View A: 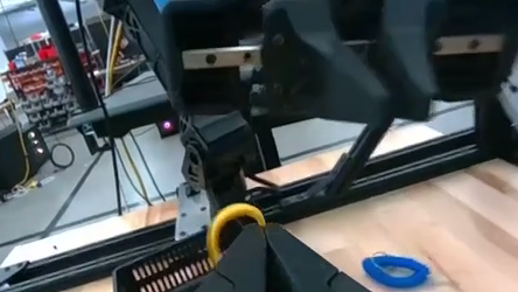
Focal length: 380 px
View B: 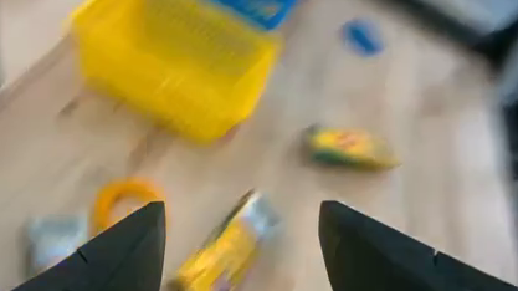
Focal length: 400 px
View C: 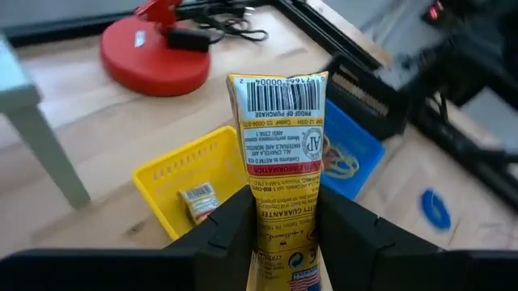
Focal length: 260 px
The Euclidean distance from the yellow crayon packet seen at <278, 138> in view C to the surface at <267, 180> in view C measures 1.4 cm.
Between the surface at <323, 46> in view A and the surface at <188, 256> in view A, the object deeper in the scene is the surface at <188, 256> in view A.
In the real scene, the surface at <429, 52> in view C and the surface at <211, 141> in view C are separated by 39.7 cm, point to point.
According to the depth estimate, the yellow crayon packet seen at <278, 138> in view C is 8.3 cm from the camera.
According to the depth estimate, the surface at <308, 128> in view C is 8.5 cm from the camera.
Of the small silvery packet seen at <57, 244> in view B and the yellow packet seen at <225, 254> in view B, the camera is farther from the yellow packet.
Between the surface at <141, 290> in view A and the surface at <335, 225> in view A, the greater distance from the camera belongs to the surface at <335, 225> in view A.
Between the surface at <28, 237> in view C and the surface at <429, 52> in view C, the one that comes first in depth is the surface at <28, 237> in view C.
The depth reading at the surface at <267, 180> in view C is 8.3 cm.
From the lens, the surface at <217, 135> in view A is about 44.7 cm away.
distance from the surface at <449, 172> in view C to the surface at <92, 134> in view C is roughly 54.4 cm
